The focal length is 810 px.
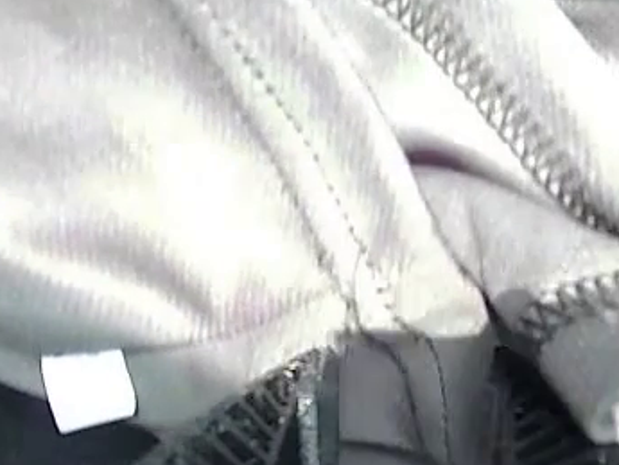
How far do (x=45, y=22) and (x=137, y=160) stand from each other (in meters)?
0.029

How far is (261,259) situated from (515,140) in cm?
5.0

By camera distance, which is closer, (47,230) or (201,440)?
(201,440)

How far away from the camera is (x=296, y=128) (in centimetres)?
14.1

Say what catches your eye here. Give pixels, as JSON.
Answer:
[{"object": "grey mesh shirt", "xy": [153, 97]}]

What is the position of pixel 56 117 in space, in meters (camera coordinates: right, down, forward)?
(-0.046, -0.021, 0.151)

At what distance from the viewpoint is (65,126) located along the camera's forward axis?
0.151m

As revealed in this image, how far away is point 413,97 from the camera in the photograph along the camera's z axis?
135 millimetres

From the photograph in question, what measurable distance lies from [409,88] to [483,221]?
25 mm

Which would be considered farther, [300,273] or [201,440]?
[300,273]

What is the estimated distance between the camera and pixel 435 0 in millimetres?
131

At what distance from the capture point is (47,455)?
8.02 inches

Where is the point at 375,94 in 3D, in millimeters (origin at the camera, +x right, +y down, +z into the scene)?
(11, -23, 137)

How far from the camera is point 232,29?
14.0 centimetres

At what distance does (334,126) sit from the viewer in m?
0.140

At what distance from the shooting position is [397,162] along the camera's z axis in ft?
0.448

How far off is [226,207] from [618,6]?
2.95 inches
